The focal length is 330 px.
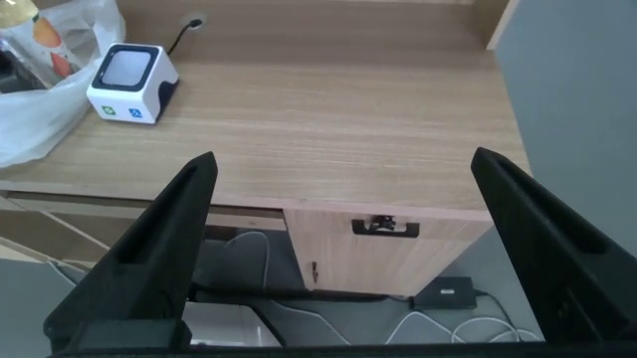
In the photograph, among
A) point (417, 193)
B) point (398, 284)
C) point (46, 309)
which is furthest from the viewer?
point (46, 309)

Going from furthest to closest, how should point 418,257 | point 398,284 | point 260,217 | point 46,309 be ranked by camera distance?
point 46,309, point 398,284, point 418,257, point 260,217

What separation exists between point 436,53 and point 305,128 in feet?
0.983

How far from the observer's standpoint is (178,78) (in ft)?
1.908

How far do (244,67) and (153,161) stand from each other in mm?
235

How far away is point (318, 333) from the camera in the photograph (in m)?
1.047

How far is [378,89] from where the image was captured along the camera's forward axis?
1.829ft

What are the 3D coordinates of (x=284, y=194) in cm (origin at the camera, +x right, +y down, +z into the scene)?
(-4.7, 2.1, 45.3)

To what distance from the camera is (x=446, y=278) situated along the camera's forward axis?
1093 millimetres

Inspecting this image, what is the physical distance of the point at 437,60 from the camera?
59.5 cm

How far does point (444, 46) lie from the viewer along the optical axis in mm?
614

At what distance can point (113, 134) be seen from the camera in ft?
1.695

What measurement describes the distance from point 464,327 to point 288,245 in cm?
63.7

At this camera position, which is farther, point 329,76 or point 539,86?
point 539,86

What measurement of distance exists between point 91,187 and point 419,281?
744 millimetres

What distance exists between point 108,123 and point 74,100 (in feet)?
0.184

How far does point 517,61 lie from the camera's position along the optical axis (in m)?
1.678

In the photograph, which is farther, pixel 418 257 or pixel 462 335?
pixel 462 335

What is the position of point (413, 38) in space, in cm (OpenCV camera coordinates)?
(18.4, -27.2, 62.8)

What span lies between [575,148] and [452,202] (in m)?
1.317

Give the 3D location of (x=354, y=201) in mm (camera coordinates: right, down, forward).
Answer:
(50, 31, 446)

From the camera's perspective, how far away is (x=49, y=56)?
51.6 cm
